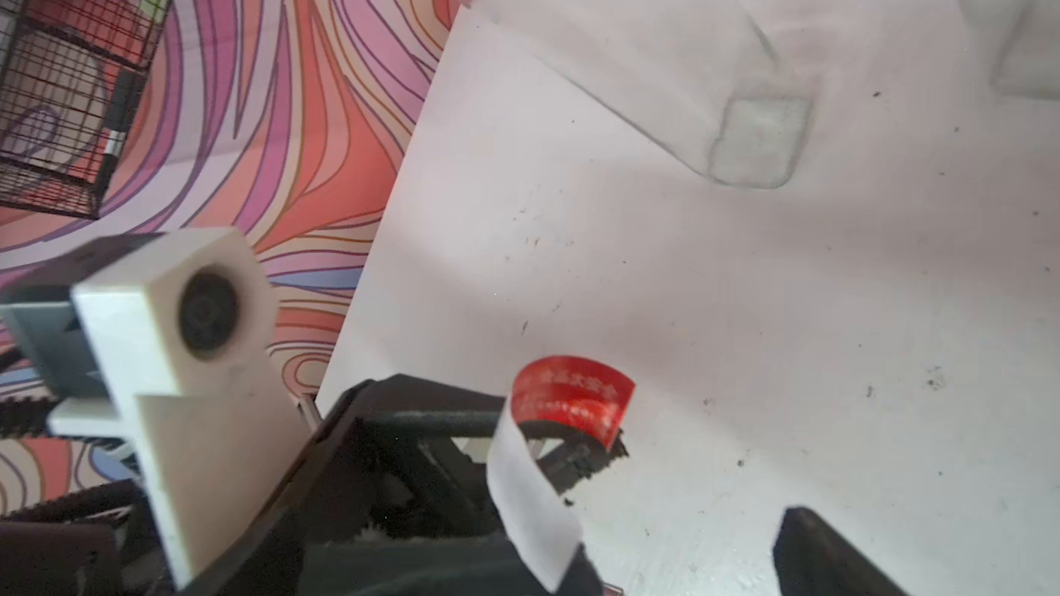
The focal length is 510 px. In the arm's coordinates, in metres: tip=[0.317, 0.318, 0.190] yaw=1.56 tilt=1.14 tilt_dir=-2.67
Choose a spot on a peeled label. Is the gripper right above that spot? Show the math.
Peeled label: pixel (570, 396)
Going straight down, the gripper lands at: (855, 534)
Offset right in the image ≈ -0.025 m
Offset up in the image ≈ 0.034 m
Image right, in the arm's axes = (cos(yaw), sin(yaw)) = (cos(1.56), sin(1.56)) = (0.011, 1.000)
Image up, in the arm's axes = (-sin(yaw), cos(yaw)) = (-1.000, 0.011)
Move = offset right × image right + offset up × image up = -0.025 × (0.011, 1.000) + 0.034 × (-1.000, 0.011) = (-0.034, -0.025) m
Goal = tip + move = (0.317, 0.318) + (-0.034, -0.025) = (0.283, 0.293) m
Length of the move = √((-0.034)² + (-0.025)²) = 0.042 m
Lined up (within 0.02 m)? 0.042 ≥ 0.02, so no
